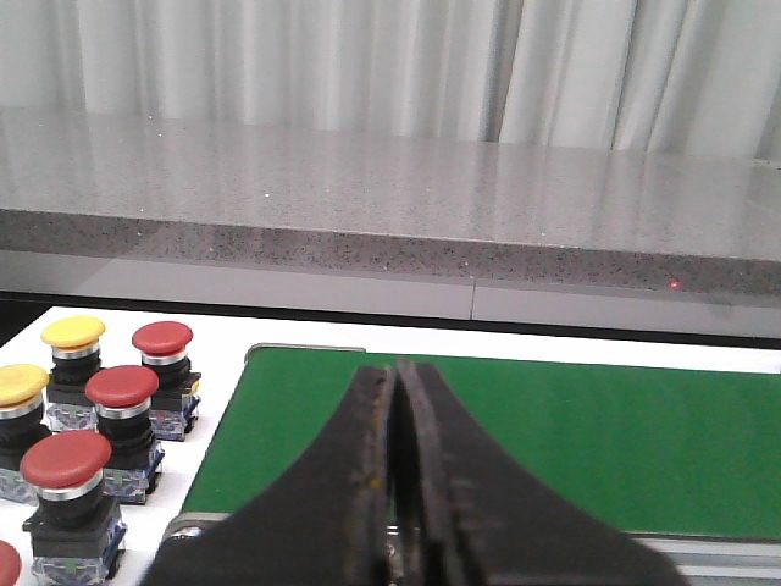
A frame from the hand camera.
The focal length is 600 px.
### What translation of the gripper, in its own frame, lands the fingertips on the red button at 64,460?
left by 152mm / down by 113mm / forward by 141mm

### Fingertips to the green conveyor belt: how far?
around 266mm

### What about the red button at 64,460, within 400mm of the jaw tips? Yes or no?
yes

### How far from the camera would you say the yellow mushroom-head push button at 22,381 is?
around 341mm

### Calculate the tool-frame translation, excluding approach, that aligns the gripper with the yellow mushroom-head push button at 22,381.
left by 204mm / down by 107mm

